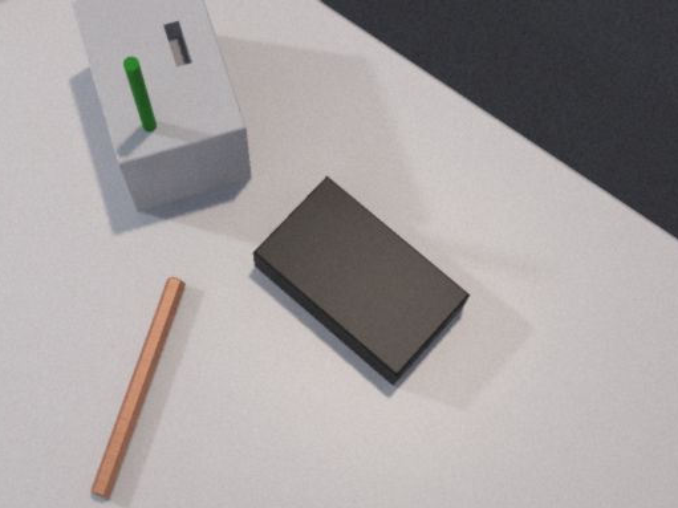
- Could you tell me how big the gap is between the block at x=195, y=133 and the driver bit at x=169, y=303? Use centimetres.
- Around 2.9 cm.
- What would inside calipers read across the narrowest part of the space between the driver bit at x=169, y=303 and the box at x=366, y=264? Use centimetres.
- Around 2.5 cm.
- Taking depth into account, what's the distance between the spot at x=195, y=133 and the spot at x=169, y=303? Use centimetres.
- Around 6.1 cm.
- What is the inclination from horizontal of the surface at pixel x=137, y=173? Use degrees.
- Around 90 deg.
